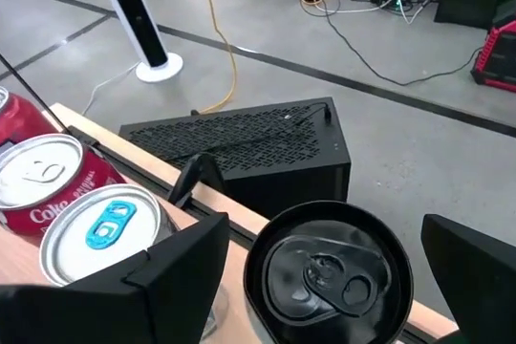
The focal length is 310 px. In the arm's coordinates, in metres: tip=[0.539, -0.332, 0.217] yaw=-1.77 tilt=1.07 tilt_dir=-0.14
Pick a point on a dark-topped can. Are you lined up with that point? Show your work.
Dark-topped can: at (330, 272)
Going straight down, the gripper lands at: (329, 229)
Offset right in the picture ~ -0.001 m
Offset up in the picture ~ -0.015 m
Picture right, in the arm's axes = (cos(yaw), sin(yaw)) = (cos(-1.77), sin(-1.77)) = (-0.198, -0.980)
Picture up, in the arm's axes = (-sin(yaw), cos(yaw)) = (0.980, -0.198)
Move = offset right * picture right + offset up * picture up = -0.001 * (-0.198, -0.980) + (-0.015) * (0.980, -0.198) = (-0.015, 0.004) m
Target = tip + move = (0.539, -0.332) + (-0.015, 0.004) = (0.524, -0.328) m
Length of the move = sqrt((-0.015)**2 + 0.004**2) = 0.016 m
Lined up (within 0.02 m)? 0.016 < 0.02, so yes
